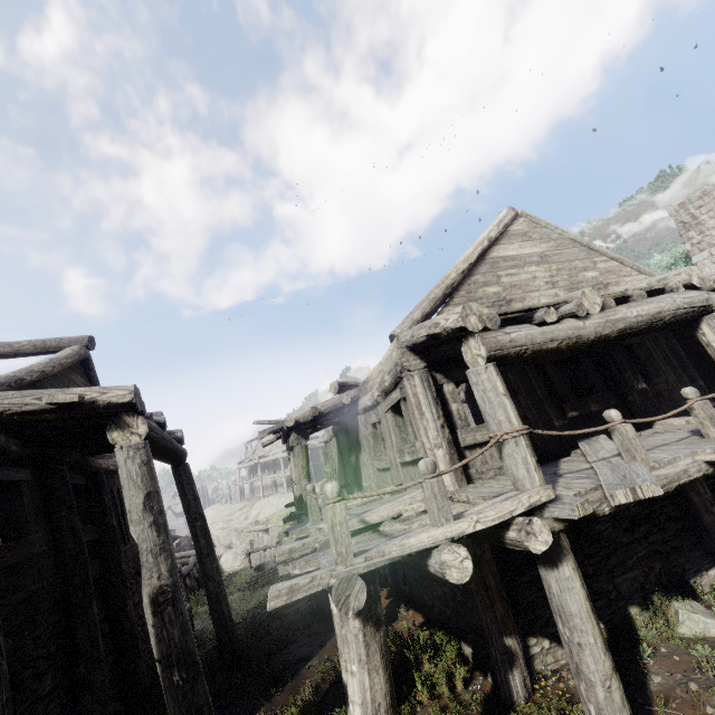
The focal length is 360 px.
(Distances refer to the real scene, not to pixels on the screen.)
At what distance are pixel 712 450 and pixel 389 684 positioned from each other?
4.72 m

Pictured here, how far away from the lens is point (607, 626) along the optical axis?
591 cm

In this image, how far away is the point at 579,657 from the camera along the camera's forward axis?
3.69 m

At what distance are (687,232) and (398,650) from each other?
2354 centimetres

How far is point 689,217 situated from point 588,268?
15099 millimetres

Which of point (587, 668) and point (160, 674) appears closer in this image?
point (587, 668)

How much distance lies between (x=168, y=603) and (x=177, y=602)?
4.2 inches

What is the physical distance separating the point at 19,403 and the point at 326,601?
809cm

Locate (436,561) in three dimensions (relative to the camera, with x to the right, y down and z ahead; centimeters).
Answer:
(76, 197, 345)

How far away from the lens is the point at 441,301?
813cm

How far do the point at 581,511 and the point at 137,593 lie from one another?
38.2 feet

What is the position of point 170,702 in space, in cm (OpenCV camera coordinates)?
(-227, 418, 433)

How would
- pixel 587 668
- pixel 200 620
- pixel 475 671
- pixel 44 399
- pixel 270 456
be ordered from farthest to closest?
1. pixel 270 456
2. pixel 200 620
3. pixel 475 671
4. pixel 44 399
5. pixel 587 668

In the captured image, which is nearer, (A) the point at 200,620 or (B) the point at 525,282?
(B) the point at 525,282

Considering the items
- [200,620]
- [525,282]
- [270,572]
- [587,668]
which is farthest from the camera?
[270,572]

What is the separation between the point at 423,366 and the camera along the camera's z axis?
706 cm

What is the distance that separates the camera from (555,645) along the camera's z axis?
5.68 meters

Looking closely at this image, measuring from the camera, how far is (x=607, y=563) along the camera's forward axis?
6.25m

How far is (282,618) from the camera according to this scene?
979cm

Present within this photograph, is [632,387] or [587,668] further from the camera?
[632,387]

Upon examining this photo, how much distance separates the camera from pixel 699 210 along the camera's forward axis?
1805 cm

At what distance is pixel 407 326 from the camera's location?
7.65m

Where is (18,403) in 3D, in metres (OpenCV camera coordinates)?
(-4.77, 0.65, 5.03)
